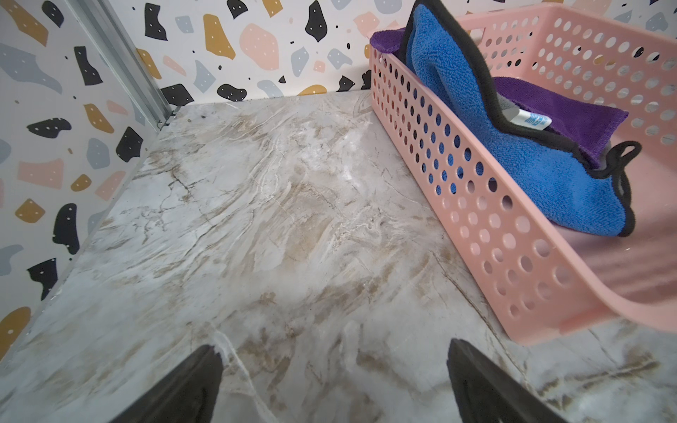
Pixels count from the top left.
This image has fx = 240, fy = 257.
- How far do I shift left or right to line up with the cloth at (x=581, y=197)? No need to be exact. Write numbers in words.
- Nineteen centimetres to the right.
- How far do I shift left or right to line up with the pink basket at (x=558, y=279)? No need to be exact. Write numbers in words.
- Ten centimetres to the right.
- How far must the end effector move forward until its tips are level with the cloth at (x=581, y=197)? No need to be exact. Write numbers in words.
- Ten centimetres.
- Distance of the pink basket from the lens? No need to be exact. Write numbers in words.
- Eleven centimetres.
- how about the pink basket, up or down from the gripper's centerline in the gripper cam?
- Up.
